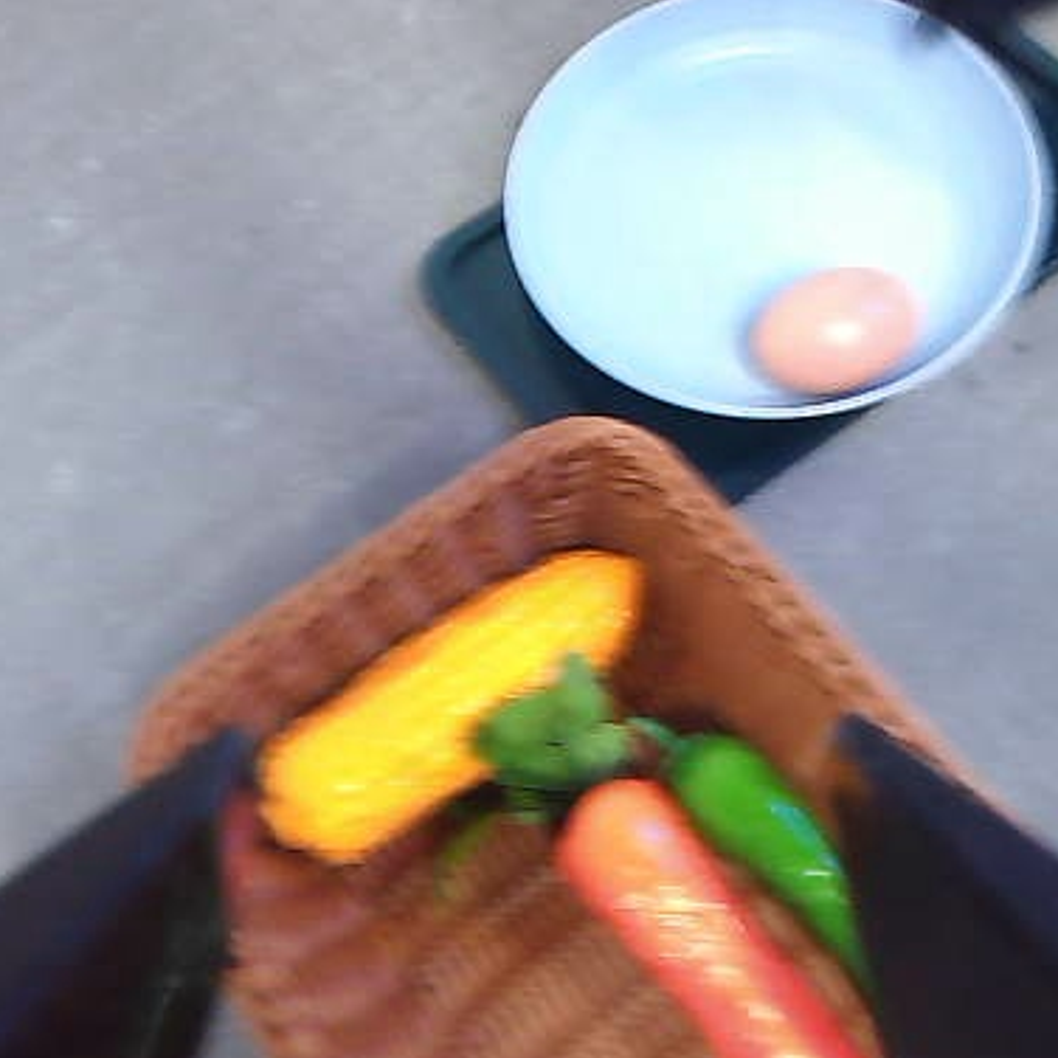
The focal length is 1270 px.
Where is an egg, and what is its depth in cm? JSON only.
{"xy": [834, 333], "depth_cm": 47.1}
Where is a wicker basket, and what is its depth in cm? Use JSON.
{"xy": [465, 533], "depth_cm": 41.8}
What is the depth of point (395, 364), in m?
0.516
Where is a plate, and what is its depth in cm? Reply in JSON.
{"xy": [721, 136], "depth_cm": 54.5}
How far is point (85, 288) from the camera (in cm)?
55.0
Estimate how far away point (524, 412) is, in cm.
49.4
